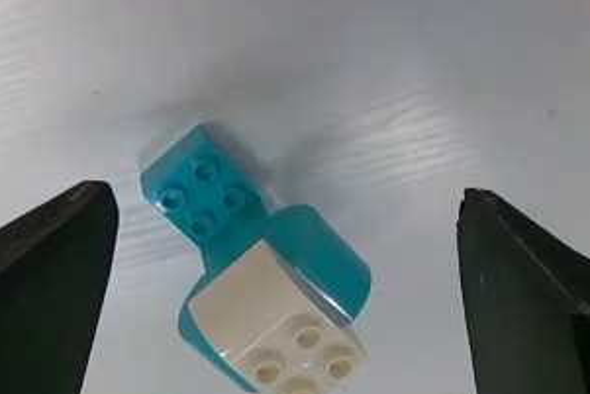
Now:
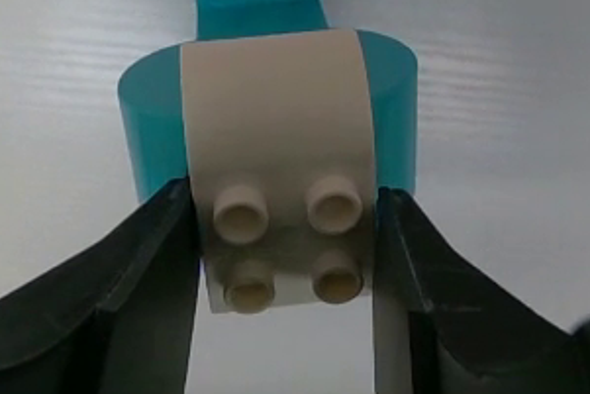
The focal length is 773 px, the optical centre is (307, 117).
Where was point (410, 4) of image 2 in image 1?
[369, 137]
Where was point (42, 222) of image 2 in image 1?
[158, 385]
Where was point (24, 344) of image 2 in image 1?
on the gripper
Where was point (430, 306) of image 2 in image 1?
on the gripper
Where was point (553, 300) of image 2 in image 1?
hidden
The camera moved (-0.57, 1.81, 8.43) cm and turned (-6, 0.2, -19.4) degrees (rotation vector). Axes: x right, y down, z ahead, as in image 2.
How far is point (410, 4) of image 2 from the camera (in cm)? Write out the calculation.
In image 1: (369, 137)
Lens distortion: small
With the camera's turn undone = (369, 137) rotated by (6, -0.2, 19.4) degrees = (370, 77)
Disparity in y = 77 - 4 = 73 px
Pixels from centre = 77 - 117 = -40 px
Depth = (focal length * move down - pixels from centre * move ahead) / disparity = (773 * 1.81 - (-40) * 8.43) / 73 = (1399.13 - (-337.2)) / 73 = 1736.33 / 73 = 23.8 cm
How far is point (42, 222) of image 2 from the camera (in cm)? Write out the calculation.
In image 1: (158, 385)
Lens distortion: small
With the camera's turn undone = (158, 385) rotated by (6, -0.2, 19.4) degrees = (94, 236)
Disparity in x = 94 - 42 = 52 px
Pixels from centre = 94 - 307 = -213 px
Depth = (focal length * move right - pixels from centre * move ahead) / disparity = (773 * (-0.57) - (-213) * 8.43) / 52 = (-440.61 - (-1795.59)) / 52 = 1354.98 / 52 = 26.1 cm
